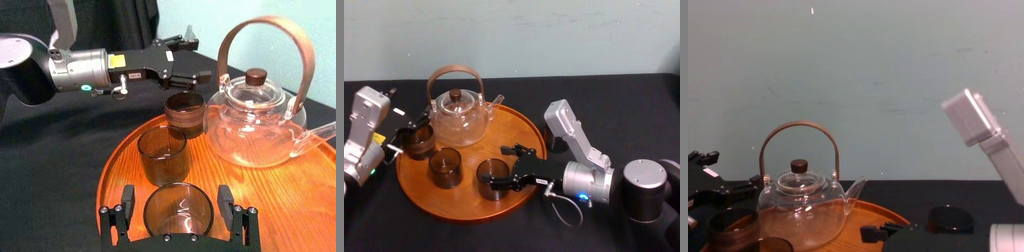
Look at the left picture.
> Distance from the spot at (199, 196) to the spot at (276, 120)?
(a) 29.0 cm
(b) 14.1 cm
b
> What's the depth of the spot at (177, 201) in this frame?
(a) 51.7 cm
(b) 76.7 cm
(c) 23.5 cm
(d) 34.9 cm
c
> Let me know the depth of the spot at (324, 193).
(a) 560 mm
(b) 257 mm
b
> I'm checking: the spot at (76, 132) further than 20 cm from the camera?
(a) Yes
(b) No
a
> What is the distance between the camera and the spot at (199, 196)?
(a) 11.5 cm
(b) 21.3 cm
b
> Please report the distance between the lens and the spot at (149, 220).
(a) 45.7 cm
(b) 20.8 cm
b
